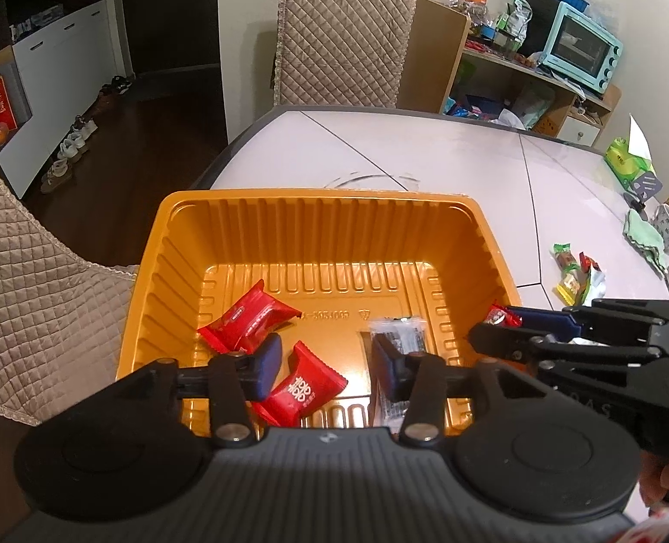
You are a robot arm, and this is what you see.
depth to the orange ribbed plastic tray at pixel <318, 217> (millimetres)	261
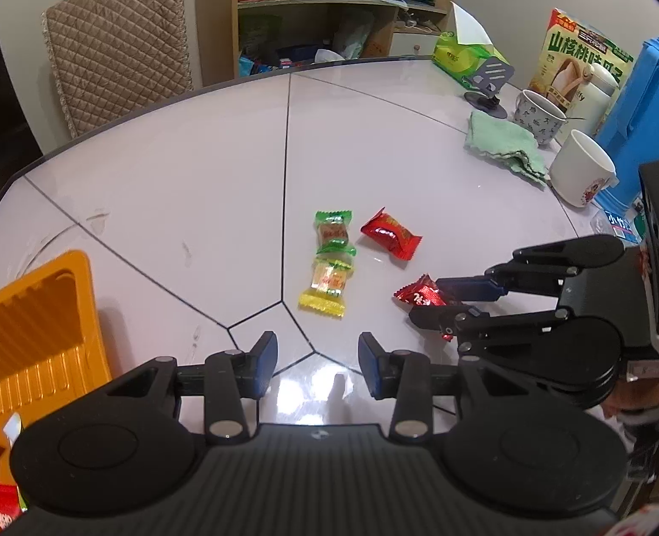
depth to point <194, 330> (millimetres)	206
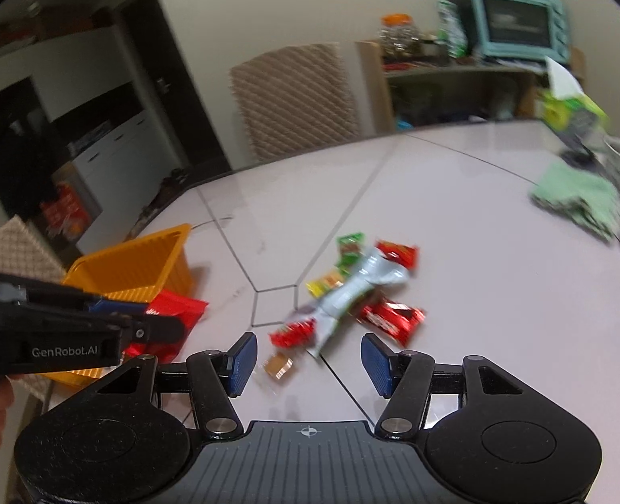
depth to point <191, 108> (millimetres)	2655
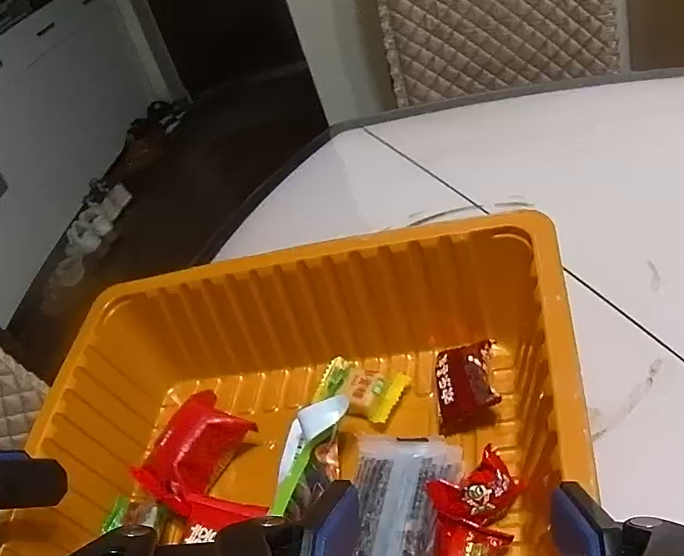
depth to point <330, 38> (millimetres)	1350
